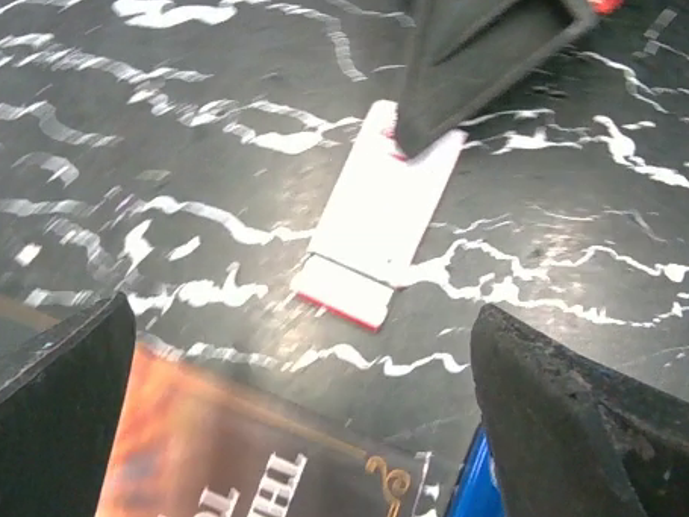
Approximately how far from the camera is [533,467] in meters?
0.113

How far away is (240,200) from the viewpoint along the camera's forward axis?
0.910ft

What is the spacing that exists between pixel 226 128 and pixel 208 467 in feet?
0.462

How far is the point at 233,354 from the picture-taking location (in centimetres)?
26.5

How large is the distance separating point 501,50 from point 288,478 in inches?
7.00

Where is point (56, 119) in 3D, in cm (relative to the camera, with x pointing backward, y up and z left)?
(-28.4, 6.2, 12.9)

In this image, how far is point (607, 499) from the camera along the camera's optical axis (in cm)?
8.6

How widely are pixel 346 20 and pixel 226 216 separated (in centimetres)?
10.4

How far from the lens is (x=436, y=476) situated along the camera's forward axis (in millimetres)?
257

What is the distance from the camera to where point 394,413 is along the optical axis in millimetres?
261

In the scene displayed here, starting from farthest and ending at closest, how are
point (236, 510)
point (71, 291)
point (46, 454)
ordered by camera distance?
point (71, 291), point (236, 510), point (46, 454)

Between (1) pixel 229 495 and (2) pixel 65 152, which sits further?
(2) pixel 65 152

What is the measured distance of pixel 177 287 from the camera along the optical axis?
270mm

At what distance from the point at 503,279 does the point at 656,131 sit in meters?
0.093

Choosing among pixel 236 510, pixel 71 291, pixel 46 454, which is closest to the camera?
pixel 46 454

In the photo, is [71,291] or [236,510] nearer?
[236,510]

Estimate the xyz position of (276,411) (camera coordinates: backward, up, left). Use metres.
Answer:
(-0.253, -0.059, 0.027)

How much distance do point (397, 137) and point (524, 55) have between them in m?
0.055

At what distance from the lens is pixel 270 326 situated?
0.877ft

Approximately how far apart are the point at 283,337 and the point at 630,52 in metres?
0.195

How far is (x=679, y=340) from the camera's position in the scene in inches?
10.50

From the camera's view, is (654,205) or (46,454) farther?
(654,205)

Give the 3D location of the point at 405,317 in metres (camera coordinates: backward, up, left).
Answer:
(-0.268, -0.024, -0.024)
